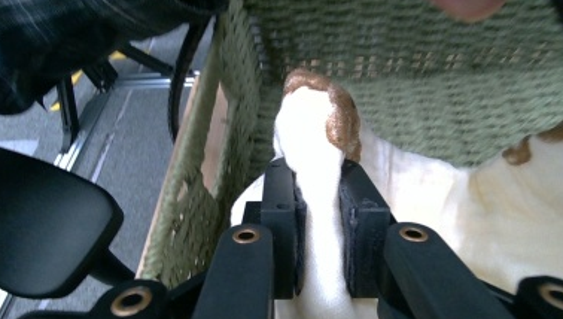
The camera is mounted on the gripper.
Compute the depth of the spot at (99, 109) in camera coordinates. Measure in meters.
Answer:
about 1.296 m
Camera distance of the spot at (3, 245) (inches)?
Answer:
about 9.6 in
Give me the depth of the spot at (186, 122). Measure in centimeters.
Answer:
about 17.5 cm
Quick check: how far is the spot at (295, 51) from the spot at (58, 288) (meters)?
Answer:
about 0.266 m
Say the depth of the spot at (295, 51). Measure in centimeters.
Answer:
about 30.1 cm
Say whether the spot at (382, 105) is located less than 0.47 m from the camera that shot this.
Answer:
yep
